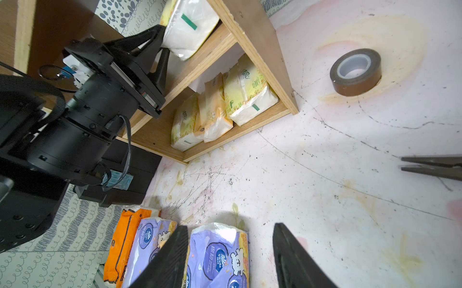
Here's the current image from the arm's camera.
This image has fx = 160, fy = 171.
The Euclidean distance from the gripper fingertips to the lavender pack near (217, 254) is 180 mm.
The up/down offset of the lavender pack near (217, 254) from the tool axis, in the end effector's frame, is 160 mm down.
